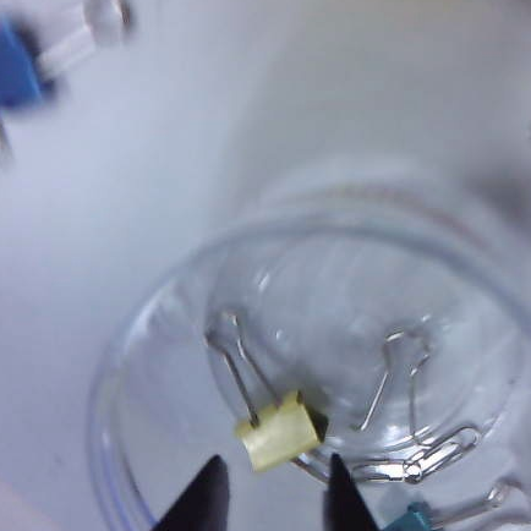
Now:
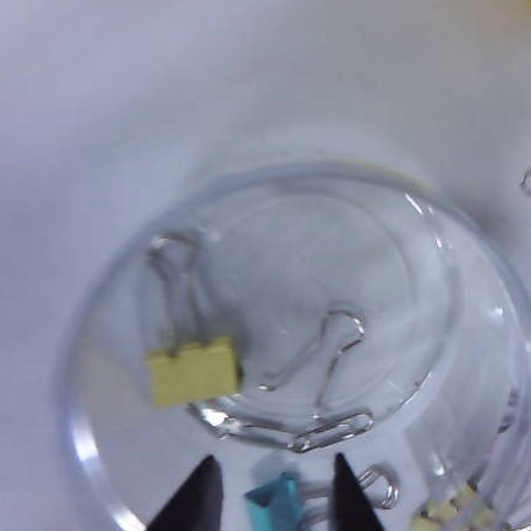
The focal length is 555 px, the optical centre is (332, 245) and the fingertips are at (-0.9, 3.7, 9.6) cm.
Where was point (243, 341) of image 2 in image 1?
[318, 390]
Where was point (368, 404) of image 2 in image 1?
[469, 416]
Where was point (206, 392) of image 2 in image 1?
[296, 448]
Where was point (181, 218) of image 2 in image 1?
[216, 295]
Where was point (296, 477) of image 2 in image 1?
[423, 508]
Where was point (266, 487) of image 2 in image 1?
[396, 523]
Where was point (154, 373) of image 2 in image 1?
[247, 443]
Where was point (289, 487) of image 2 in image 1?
[419, 519]
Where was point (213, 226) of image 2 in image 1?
[248, 292]
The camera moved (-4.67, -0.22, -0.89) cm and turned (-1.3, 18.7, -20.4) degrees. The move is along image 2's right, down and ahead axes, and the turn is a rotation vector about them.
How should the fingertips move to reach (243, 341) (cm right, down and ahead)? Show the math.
In image 1: (318, 390)
Lens distortion: small
Corrected for the turn = (318, 390) rotated by (1.3, -18.7, 20.4) degrees = (80, 339)
Shift in x = 80 - 243 = -163 px
Pixels from centre = 80 - 332 = -252 px
Depth = (focal length · move right - pixels from centre · move ahead) / shift = (555 · (-4.67) - (-252) · (-0.89)) / (-163) = (-2591.85 - 224.28) / (-163) = -2816.13 / (-163) = 17.3 cm
Right of the camera = (x - centre x) · depth / focal length = (243 - 332) · 17.3 / 555 = -2.8 cm
Down from the camera = (y - centre y) · depth / focal length = (341 - 245) · 17.3 / 555 = 3.0 cm
Offset = (right, down, depth) - fingertips = (-2.8, 3.0, 17.3) - (-0.9, 3.7, 9.6) = (-1.9, -0.7, 7.7) cm
Would the fingertips close on that exact spot? no
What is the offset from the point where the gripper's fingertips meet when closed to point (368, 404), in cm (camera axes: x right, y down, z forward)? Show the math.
In image 1: (469, 416)
Lens distortion: small
Corrected for the turn = (469, 416) rotated by (1.3, -18.7, 20.4) degrees = (224, 406)
Shift in x = 224 - 368 = -144 px
Pixels from centre = 224 - 332 = -108 px
Depth = (focal length · move right - pixels from centre · move ahead) / shift = (555 · (-4.67) - (-108) · (-0.89)) / (-144) = (-2591.85 - 96.12) / (-144) = -2687.97 / (-144) = 18.7 cm
Right of the camera = (x - centre x) · depth / focal length = (368 - 332) · 18.7 / 555 = 1.2 cm
Down from the camera = (y - centre y) · depth / focal length = (404 - 245) · 18.7 / 555 = 5.4 cm
Offset = (right, down, depth) - fingertips = (1.2, 5.4, 18.7) - (-0.9, 3.7, 9.6) = (2.1, 1.7, 9.1) cm
Would the fingertips close on that exact spot? no
